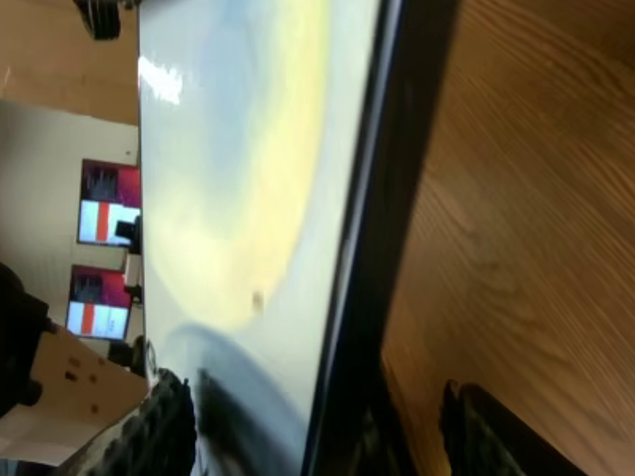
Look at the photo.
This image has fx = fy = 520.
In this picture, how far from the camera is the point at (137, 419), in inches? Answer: about 3.0 in
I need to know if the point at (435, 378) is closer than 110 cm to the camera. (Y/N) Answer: Y
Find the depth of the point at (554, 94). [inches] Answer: about 14.1 in
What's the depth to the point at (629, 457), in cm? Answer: about 27.9 cm
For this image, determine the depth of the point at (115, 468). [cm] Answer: about 6.4 cm
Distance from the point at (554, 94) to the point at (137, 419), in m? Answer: about 0.366 m
